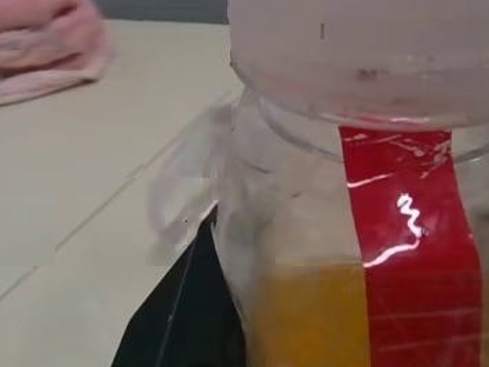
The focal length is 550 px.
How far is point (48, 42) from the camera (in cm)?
48.2
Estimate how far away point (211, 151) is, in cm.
38.9
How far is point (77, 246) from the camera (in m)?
0.304
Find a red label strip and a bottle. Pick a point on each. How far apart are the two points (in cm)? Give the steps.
Red label strip: at (419, 251), depth ≈ 5.6 cm
Bottle: at (376, 294), depth ≈ 5.6 cm
Gap in the image plane ≈ 0.6 cm
Depth gap = 5.6 − 5.6 = 0.0 cm
Total distance = √(gap in the image plane² + depth gap²) = √(0.6² + 0.0²) = 0.6 cm
